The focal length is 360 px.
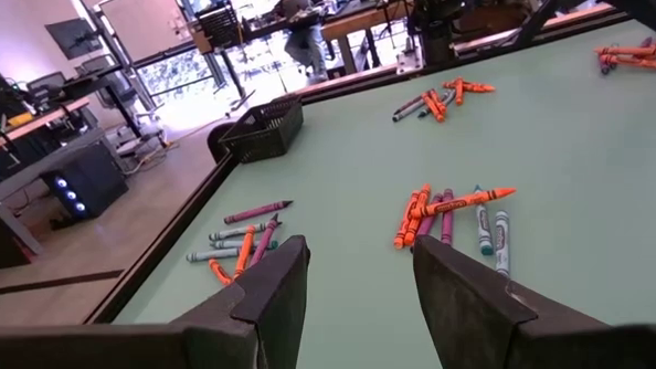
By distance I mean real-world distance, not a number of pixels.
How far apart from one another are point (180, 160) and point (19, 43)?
6.329ft

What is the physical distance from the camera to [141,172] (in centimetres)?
358.1

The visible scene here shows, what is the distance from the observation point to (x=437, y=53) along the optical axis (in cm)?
69.4

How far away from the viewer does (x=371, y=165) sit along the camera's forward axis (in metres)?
0.473

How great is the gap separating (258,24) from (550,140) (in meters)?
3.515

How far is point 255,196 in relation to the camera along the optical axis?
0.506 meters

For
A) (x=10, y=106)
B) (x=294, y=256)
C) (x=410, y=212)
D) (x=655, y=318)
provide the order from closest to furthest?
(x=294, y=256) < (x=655, y=318) < (x=410, y=212) < (x=10, y=106)

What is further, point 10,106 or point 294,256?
point 10,106

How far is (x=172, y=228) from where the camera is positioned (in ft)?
1.563

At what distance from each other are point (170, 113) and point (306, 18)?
195.0cm

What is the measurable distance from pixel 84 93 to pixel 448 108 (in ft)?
12.455

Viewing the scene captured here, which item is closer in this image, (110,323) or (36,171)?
(110,323)

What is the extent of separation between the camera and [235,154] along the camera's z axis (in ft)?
2.041

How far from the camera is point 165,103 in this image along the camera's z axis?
4.259 m

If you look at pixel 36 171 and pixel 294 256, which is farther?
pixel 36 171

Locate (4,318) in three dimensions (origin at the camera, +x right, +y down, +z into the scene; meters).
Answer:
(-1.881, 0.781, 2.041)

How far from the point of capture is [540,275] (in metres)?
0.242

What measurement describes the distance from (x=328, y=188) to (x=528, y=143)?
0.767 ft

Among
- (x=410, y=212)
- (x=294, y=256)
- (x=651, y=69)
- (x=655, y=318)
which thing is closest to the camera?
(x=294, y=256)

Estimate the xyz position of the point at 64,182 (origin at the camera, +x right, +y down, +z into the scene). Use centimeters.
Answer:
(-204.5, -1.3, 274.3)

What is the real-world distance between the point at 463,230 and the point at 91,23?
445.7cm

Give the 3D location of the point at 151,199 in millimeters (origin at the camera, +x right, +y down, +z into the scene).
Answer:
(-1421, 121, 2867)

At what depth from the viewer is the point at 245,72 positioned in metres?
3.731
